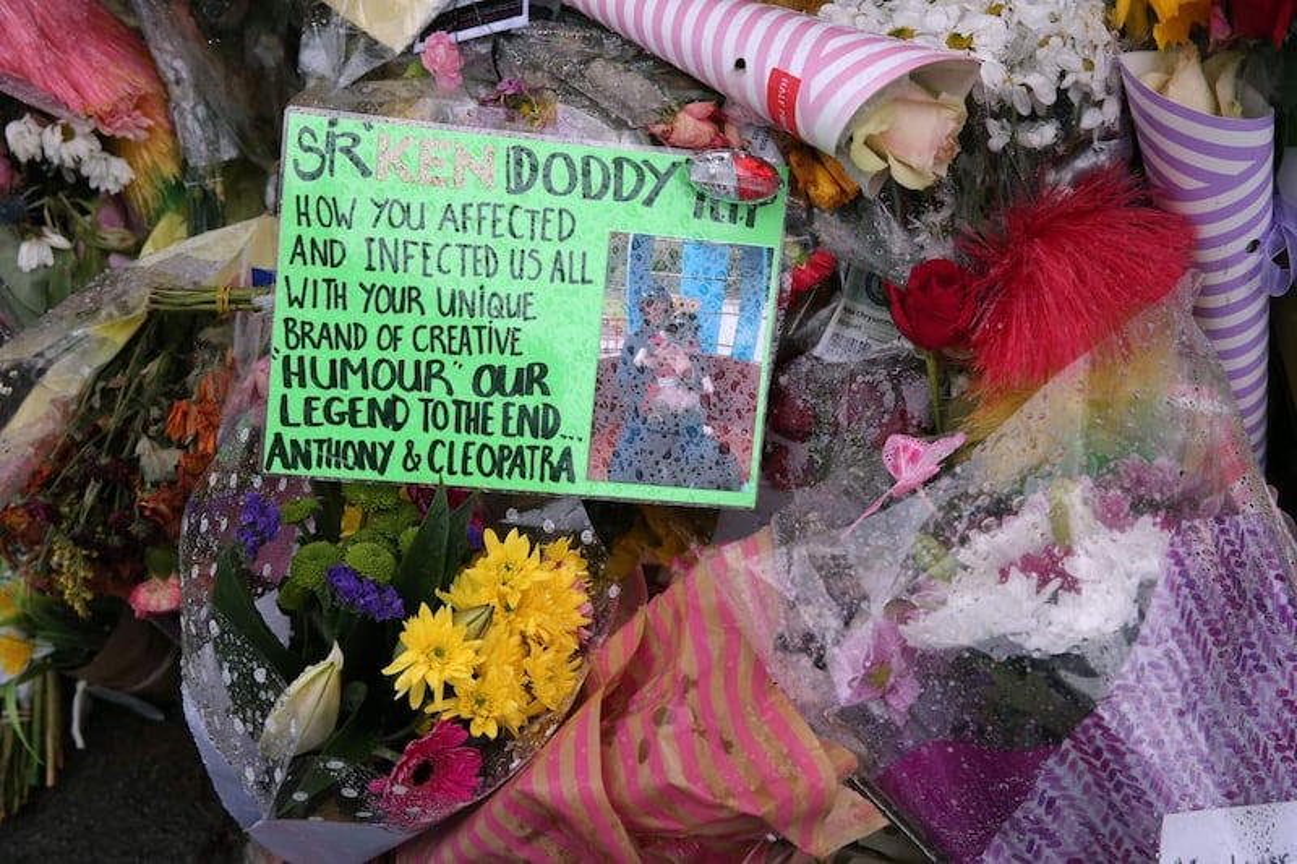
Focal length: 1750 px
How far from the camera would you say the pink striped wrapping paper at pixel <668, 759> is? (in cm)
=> Around 98.9 cm.
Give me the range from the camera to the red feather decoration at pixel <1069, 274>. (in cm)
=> Around 102.6 cm.
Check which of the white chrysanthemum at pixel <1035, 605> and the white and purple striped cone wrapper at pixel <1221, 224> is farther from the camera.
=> The white and purple striped cone wrapper.
